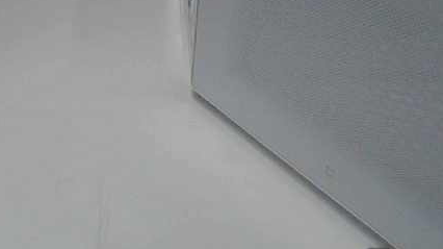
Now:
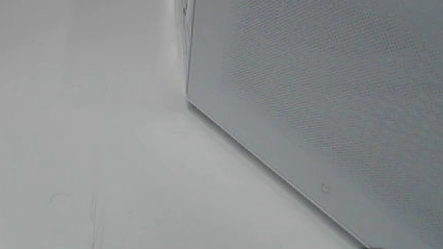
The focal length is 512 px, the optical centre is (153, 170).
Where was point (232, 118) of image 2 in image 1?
[238, 110]
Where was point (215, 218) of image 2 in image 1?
[221, 209]
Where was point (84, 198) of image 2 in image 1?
[91, 190]
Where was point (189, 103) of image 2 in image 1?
[195, 93]
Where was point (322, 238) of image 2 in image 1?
[328, 229]
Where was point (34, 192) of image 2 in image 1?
[42, 184]
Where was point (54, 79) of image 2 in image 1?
[60, 73]
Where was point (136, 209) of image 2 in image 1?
[143, 201]
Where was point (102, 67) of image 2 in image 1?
[108, 60]
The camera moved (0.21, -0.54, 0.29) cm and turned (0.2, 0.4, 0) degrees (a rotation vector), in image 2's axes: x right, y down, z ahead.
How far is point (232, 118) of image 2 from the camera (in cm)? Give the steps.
In image 1: (238, 110)
Lens distortion: small
Without the rotation = (238, 110) rotated by (-0.2, -0.4, 0) degrees = (234, 112)
Parallax in y = 112 − 118 = -6 px, too small to triangulate
Depth ≈ 49.3 cm
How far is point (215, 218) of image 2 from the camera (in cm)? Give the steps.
In image 1: (221, 209)
Lens distortion: small
Without the rotation = (221, 209) rotated by (-0.2, -0.4, 0) degrees = (217, 211)
Parallax in y = 211 − 218 = -7 px, too small to triangulate
Depth ≈ 45.5 cm
